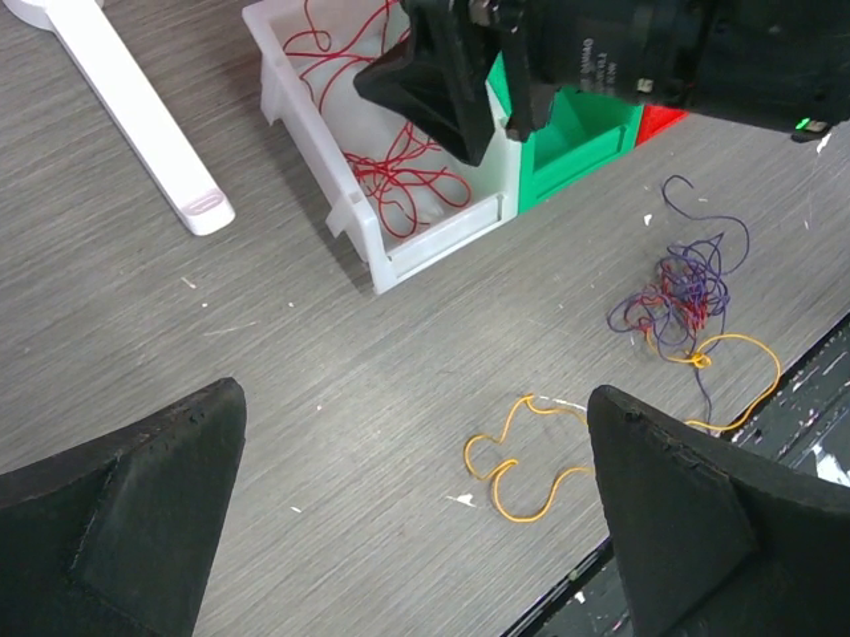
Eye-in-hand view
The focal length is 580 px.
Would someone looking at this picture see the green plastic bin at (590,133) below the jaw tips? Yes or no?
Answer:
No.
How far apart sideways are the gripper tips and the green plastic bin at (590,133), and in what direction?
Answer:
Close to 136 millimetres to the right.
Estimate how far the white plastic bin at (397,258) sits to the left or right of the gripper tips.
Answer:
14 millimetres to the left or so.
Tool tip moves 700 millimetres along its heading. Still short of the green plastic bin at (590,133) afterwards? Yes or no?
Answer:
No
